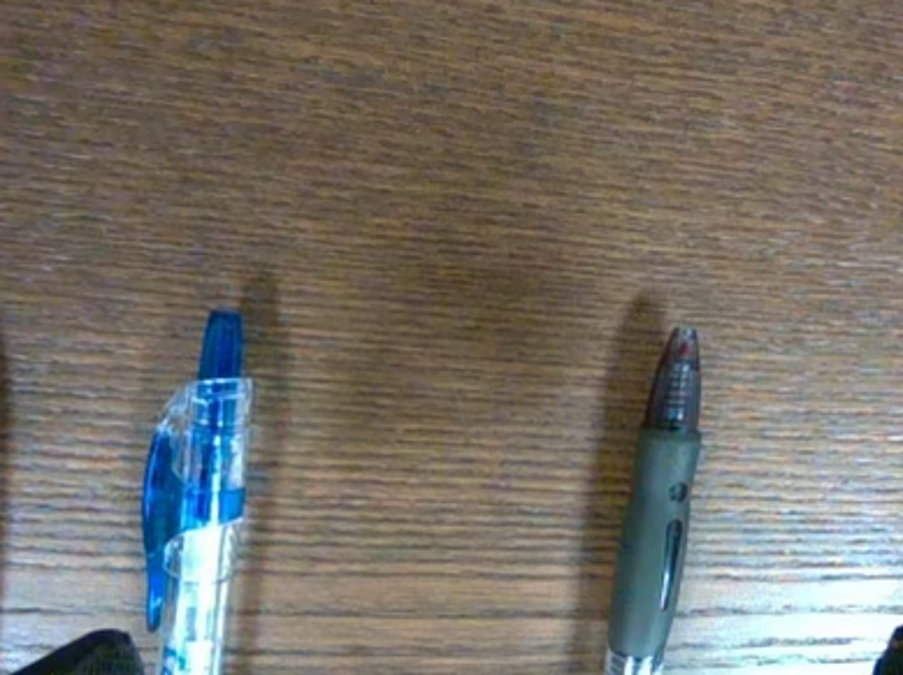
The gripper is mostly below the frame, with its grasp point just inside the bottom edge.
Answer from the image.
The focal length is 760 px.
What's the forward offset of the blue pen near <198, 455> from the fingertips along the tool axis?
Answer:
3.0 cm
How far away along the pointing direction is the grey pen near <655, 520> from the gripper fingertips?
Answer:
3.4 cm
Must the jaws be moved left so they line up with the blue pen near <198, 455>? Answer yes or no.
Answer:
yes
From the jaws, how far left or right is the grey pen near <655, 520>?
Answer:
right 2.3 cm
